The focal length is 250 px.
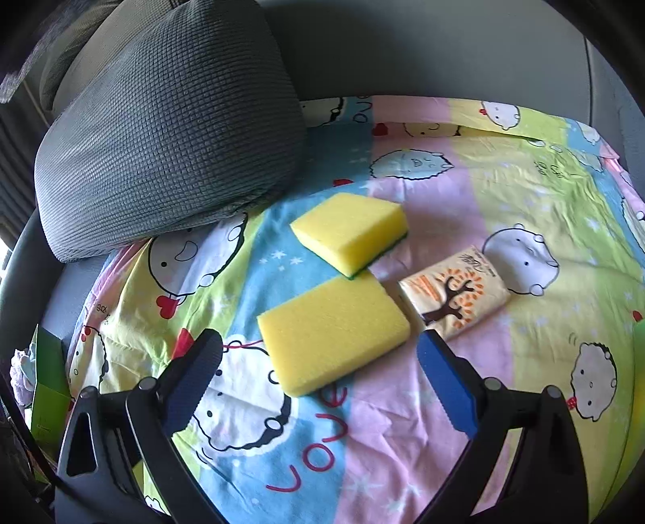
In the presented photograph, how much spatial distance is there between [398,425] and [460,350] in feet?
0.22

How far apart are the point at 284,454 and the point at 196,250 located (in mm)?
271

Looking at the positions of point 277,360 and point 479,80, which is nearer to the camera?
point 277,360

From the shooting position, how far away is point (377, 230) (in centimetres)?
16.3

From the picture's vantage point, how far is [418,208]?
226mm

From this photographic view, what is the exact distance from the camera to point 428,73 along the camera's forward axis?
266 mm

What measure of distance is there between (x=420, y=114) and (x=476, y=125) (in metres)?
0.09

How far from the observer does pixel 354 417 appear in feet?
0.46

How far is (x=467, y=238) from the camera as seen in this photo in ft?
0.64

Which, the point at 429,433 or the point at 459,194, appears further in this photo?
the point at 459,194

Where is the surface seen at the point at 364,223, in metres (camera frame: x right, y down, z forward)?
(0.028, -0.027, 0.166)

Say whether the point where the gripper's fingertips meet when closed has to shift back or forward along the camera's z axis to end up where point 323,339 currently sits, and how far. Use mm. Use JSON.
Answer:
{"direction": "forward", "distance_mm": 19}

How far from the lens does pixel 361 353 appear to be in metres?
0.14

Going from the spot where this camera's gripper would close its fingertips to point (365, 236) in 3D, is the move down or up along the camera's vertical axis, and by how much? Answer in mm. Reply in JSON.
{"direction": "up", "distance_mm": 54}

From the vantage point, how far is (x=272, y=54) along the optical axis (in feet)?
0.73

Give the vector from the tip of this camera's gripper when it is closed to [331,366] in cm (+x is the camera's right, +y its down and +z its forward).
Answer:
(0.4, 2.4, 0.7)

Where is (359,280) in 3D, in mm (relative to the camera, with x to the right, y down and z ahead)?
(25, 12, 168)

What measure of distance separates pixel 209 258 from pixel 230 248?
0.04 metres

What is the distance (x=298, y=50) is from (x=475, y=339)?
1.400ft

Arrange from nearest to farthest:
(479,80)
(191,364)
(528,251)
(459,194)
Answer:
(191,364) → (528,251) → (459,194) → (479,80)

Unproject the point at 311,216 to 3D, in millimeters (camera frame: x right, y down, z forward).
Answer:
(-10, -41, 215)

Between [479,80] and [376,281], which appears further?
[479,80]

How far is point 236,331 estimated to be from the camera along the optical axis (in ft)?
0.66

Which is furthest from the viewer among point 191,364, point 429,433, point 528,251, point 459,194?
point 459,194

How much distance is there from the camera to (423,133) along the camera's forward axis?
322 mm

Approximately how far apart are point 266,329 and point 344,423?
0.08 meters

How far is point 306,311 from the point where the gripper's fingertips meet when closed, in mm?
36
